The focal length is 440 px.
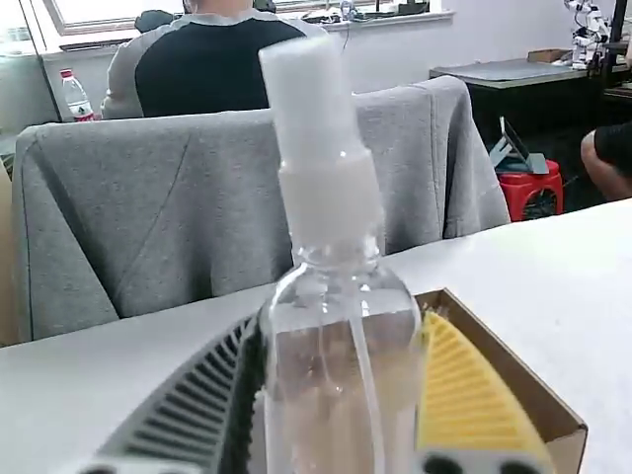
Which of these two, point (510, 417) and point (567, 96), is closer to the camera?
point (510, 417)

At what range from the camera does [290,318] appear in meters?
0.106

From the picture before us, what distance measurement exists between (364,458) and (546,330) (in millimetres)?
372

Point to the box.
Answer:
(513, 381)

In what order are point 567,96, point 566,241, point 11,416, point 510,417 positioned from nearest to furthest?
point 510,417 < point 11,416 < point 566,241 < point 567,96

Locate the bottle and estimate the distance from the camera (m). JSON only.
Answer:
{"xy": [332, 347], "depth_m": 0.103}

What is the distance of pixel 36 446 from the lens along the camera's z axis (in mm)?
372

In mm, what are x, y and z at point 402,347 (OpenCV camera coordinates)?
(20, 25, 105)

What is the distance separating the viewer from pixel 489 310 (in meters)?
0.459

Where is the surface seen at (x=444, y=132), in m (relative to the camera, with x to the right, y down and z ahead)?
(0.163, -0.138, 0.566)

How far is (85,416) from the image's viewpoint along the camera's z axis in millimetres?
399

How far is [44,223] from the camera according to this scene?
48.2 centimetres

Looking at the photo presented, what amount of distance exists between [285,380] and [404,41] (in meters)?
2.418

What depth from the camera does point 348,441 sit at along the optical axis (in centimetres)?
11.4

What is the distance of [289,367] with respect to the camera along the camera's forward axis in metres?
0.107

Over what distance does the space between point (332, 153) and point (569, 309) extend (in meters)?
0.439

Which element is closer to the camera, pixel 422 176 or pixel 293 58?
pixel 293 58

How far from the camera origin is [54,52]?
1.945 m

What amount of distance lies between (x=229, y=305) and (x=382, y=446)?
16.73 inches
